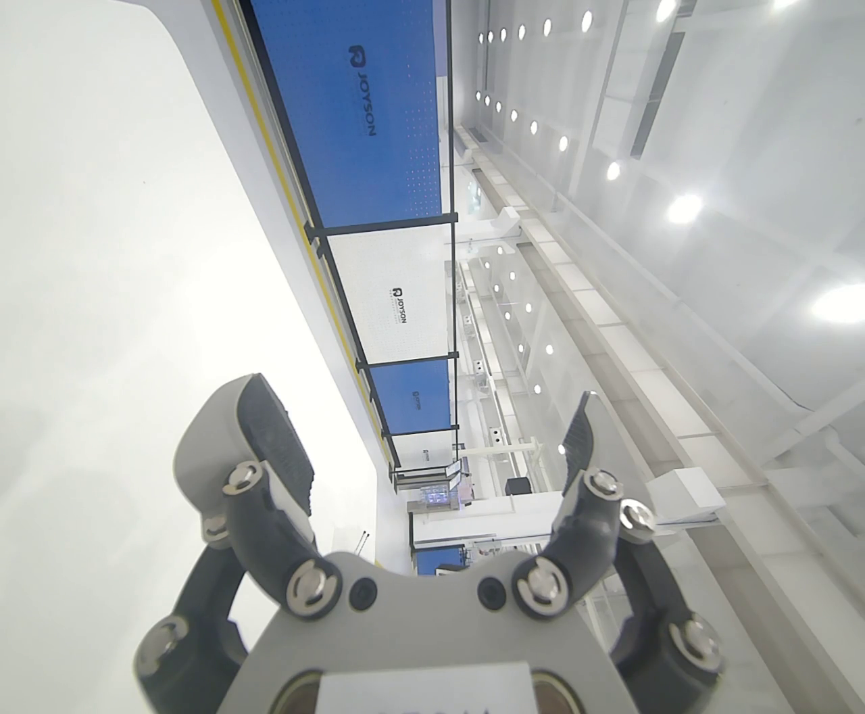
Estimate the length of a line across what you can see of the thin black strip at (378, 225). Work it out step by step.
Real span ≈ 103.7 cm
Edge pixels: (314, 233), (457, 217)
Span in pixels = sqrt((457 - 314)^2 + (233 - 217)^2) = 144 px
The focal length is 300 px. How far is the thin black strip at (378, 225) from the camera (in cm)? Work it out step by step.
Depth = focal length * real span / span in pixels = 300 * 103.7 / 144 = 216.0 cm
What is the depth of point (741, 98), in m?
2.120
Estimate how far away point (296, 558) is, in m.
0.068
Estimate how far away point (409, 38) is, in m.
1.562
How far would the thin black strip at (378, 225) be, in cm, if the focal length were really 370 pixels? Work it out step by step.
Depth = focal length * real span / span in pixels = 370 * 103.7 / 144 = 266.5 cm
